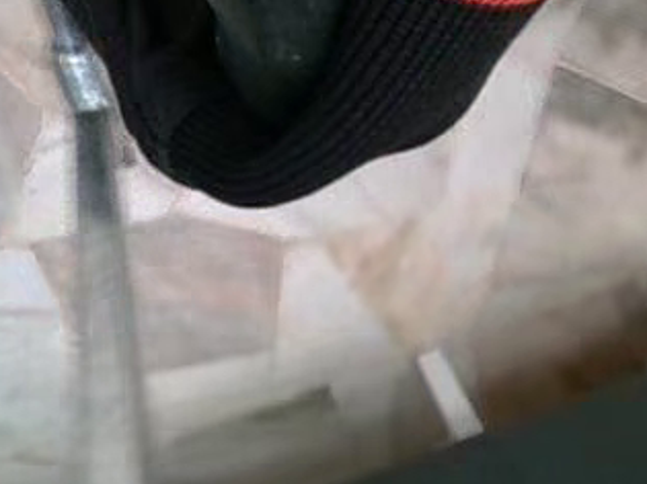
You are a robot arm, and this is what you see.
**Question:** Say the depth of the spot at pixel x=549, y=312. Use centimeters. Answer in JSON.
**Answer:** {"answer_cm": 121.9}

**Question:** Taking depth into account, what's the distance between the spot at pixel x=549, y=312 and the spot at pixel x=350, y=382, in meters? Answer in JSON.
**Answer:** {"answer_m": 0.309}

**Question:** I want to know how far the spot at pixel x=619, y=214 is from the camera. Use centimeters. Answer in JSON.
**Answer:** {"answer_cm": 113.3}

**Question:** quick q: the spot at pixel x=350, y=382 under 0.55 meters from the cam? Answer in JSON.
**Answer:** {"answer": false}

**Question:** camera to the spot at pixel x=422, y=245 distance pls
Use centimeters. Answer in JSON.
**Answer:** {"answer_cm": 106.1}

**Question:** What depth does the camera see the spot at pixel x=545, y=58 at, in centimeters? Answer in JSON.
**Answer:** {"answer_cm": 94.0}

